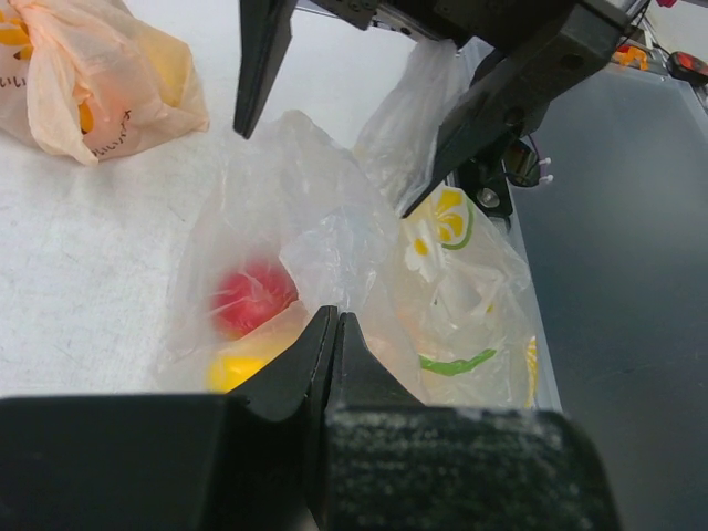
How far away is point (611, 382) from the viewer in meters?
0.46

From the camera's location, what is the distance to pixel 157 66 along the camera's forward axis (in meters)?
0.42

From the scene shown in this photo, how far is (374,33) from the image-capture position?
64.9cm

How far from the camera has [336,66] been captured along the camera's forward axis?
0.59 m

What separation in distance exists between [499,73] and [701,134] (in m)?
0.80

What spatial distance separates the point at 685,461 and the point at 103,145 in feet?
2.14

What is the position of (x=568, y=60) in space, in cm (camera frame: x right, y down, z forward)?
(7.9, -7.7, 15.8)

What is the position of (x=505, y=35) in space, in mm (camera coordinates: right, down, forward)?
(60, -92, 170)

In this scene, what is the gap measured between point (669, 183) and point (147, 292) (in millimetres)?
733

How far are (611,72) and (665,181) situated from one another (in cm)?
24.9

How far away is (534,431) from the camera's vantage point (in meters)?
0.03

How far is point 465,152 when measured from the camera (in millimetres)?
206

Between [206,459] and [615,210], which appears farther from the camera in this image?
[615,210]

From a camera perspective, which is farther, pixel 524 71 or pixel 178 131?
pixel 178 131

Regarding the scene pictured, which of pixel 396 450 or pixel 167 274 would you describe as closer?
pixel 396 450

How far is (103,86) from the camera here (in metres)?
0.38

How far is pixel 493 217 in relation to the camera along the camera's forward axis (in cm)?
52.8
